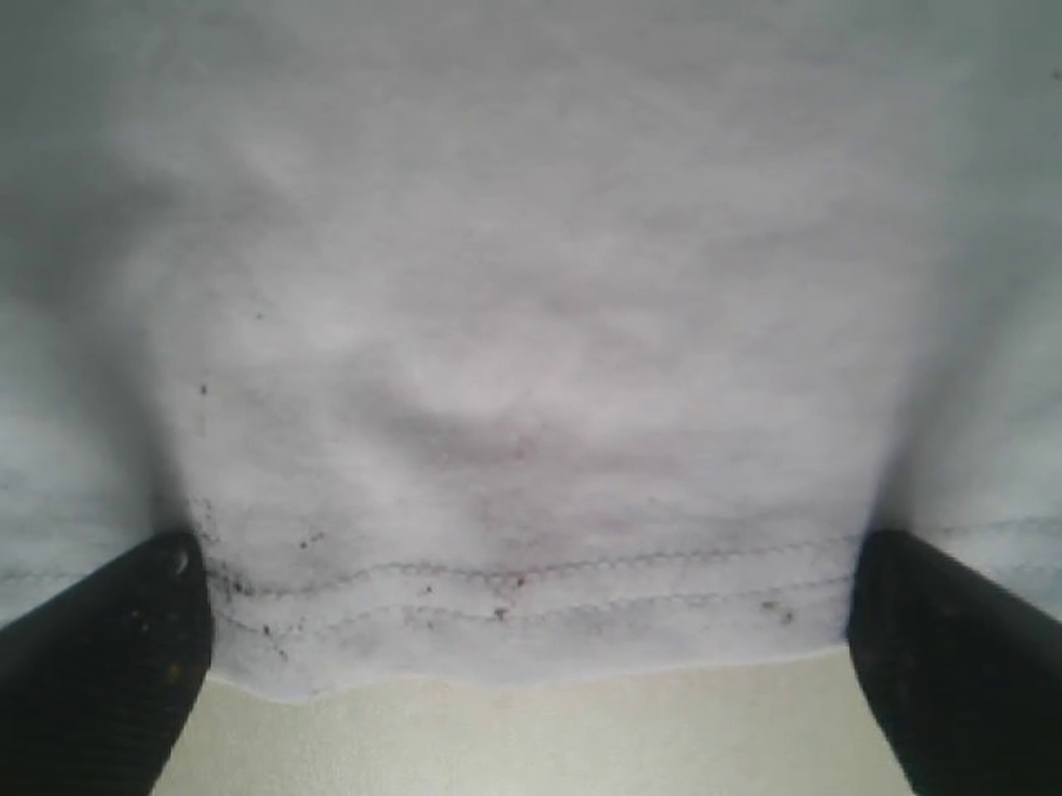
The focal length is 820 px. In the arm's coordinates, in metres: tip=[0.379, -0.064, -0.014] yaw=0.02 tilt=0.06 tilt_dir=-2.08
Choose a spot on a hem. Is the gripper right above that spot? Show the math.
Hem: pixel (531, 597)
Going straight down, the gripper lands at: (539, 585)
Gap right in the picture ≈ -0.001 m
Gap up in the picture ≈ -0.002 m
Picture right, in the arm's axes = (cos(yaw), sin(yaw)) = (cos(0.02), sin(0.02)) = (1.000, 0.020)
Picture up, in the arm's axes = (-sin(yaw), cos(yaw)) = (-0.020, 1.000)
Move = gap right × picture right + gap up × picture up = -0.001 × (1.000, 0.020) + (-0.002) × (-0.020, 1.000) = (-0.001, -0.002) m
New position = tip + move = (0.379, -0.064) + (-0.001, -0.002) = (0.378, -0.066) m
Distance to move = √((-0.001)² + (-0.002)²) = 0.002 m
Lined up (within 0.02 m)? 0.002 < 0.02, so yes
